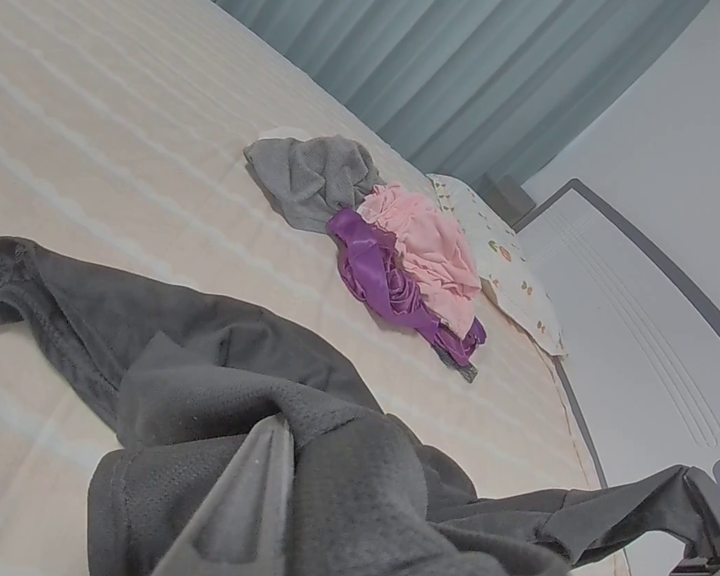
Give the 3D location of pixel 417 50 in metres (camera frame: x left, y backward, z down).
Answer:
(-0.283, -1.353, -1.015)

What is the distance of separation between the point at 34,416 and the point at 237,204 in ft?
0.983

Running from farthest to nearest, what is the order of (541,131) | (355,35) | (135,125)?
(541,131) > (355,35) > (135,125)

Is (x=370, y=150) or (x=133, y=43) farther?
(x=370, y=150)

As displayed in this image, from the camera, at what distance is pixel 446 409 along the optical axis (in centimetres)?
45.7

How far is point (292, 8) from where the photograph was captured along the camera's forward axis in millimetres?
1244

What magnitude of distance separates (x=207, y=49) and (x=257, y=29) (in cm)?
92.1

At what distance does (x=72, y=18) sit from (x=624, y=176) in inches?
65.72

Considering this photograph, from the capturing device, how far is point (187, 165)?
1.167 ft

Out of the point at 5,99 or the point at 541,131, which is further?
the point at 541,131

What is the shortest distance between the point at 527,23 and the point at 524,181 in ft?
2.442

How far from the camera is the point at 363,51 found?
1.361m

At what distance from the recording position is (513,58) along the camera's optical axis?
1.356 metres

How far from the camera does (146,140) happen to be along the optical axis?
32.5 centimetres

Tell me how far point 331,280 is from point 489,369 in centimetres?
37.0

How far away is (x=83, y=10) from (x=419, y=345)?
74.9cm

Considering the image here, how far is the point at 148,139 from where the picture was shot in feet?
1.078

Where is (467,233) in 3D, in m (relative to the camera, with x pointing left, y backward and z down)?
(-0.301, -0.983, -0.146)

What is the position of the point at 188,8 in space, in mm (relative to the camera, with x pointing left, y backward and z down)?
(458, -734, -774)

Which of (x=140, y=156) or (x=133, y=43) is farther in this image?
(x=133, y=43)

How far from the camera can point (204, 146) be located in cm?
40.2

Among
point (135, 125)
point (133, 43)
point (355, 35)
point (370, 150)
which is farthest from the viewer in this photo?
point (355, 35)

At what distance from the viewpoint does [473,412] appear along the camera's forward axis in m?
0.506
